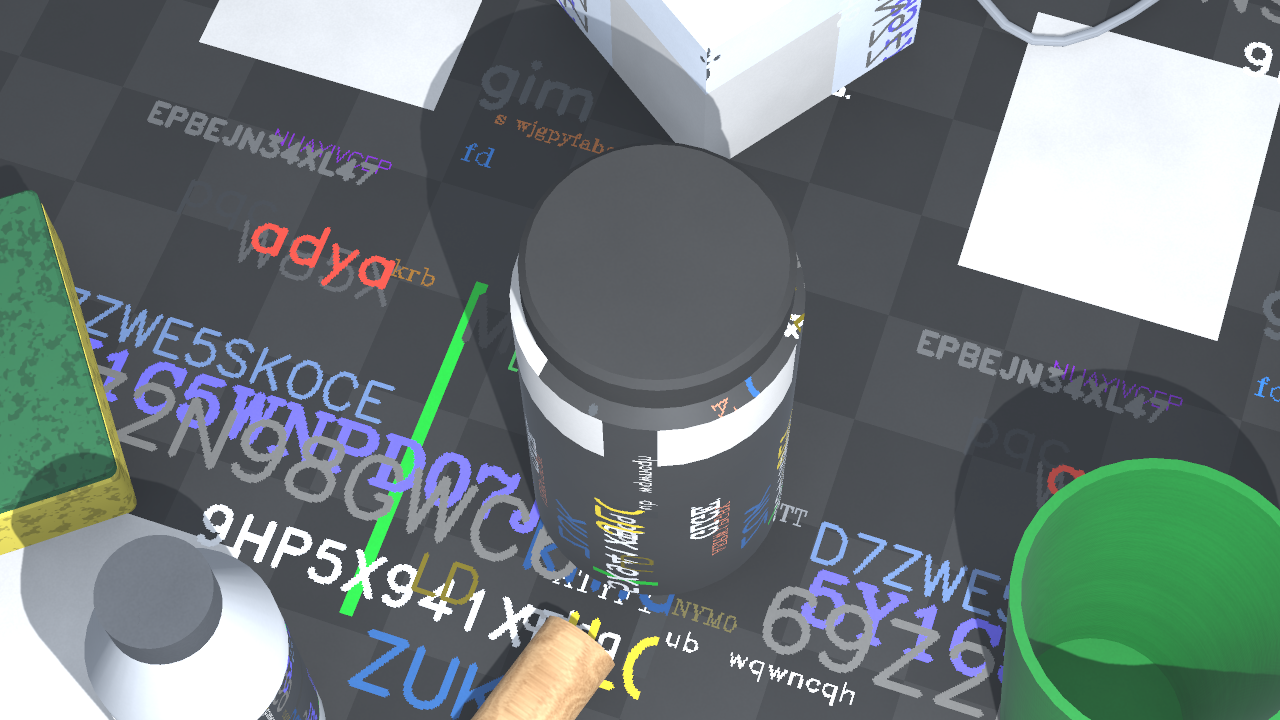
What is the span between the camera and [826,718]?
2.271 ft

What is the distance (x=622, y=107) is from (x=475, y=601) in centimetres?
18.2

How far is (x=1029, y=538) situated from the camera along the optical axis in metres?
0.599

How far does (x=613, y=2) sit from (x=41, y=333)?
0.688 feet

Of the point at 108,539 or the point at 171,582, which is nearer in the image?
the point at 171,582

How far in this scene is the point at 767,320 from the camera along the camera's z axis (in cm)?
57.7

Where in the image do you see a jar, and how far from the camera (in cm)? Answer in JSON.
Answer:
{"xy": [657, 363], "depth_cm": 57.3}

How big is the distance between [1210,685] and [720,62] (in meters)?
0.237

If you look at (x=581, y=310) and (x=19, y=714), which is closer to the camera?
(x=581, y=310)

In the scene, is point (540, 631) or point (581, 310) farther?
point (540, 631)

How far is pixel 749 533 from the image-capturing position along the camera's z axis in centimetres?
68.6

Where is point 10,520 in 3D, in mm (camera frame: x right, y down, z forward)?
(-190, 48, 695)

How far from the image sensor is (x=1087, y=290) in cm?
75.2

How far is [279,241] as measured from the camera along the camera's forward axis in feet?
2.499

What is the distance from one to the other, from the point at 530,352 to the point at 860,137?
0.221 m

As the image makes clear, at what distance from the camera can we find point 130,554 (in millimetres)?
579

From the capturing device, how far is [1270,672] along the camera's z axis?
24.27 inches

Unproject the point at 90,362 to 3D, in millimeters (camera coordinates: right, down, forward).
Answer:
(-172, 1, 721)
